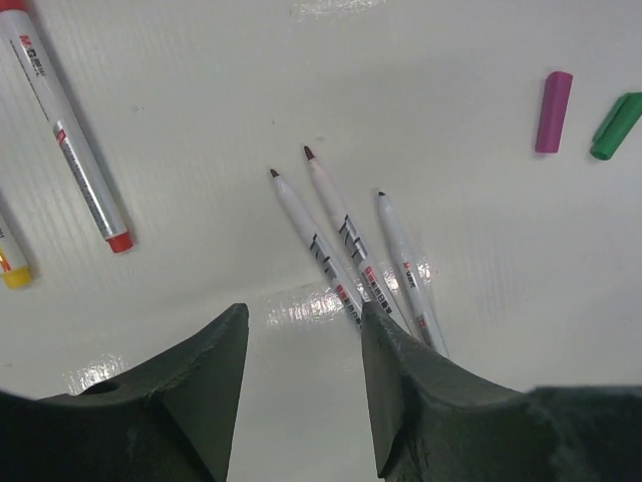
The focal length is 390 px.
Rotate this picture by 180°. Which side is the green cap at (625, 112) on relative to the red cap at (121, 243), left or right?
Left.
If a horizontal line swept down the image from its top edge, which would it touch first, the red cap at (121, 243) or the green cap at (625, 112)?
The green cap.
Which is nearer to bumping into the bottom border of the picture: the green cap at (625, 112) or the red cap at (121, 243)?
The red cap.
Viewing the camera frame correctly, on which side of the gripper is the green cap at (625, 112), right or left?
Right.
